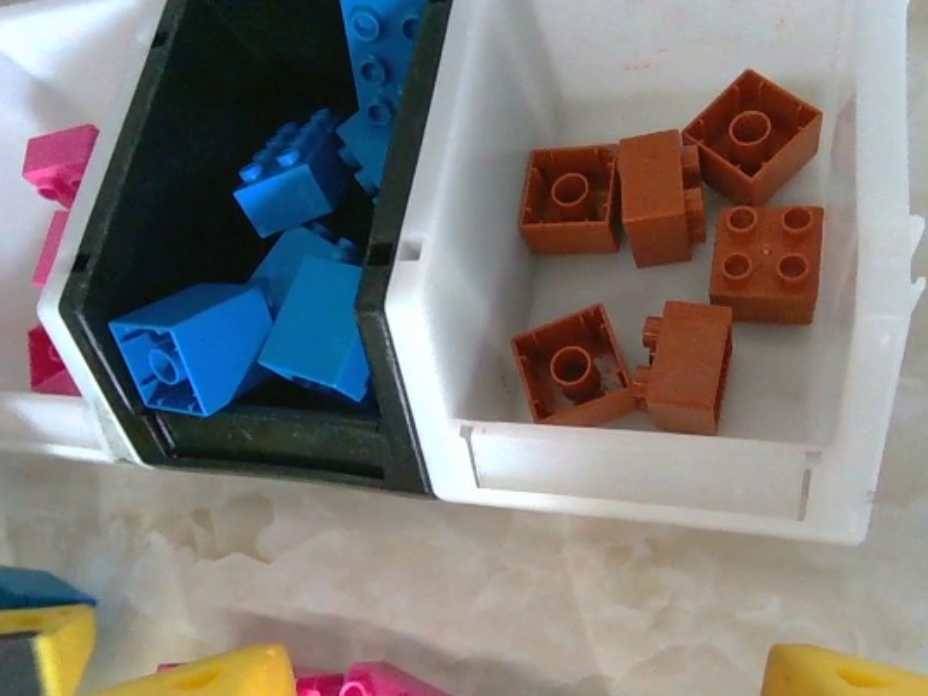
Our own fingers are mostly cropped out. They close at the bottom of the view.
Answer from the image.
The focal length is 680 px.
sideways + vertical offset from gripper axis to the orange-brown lego near (757, 134)
I need it in m. Use signs: + is right and up. Answer: 0.077, 0.061
sideways + vertical offset from gripper axis to the orange brick near (660, 177)
I need it in m. Count right and up as positive. Answer: 0.043, 0.049
What's the along-axis gap between the gripper tips and the orange brick near (660, 177)? I need it in m. Answer: 0.157
How far does the hand need to go straight ahead to be even with the orange-brown lego near (757, 134)? I need it in m. Answer: 0.173
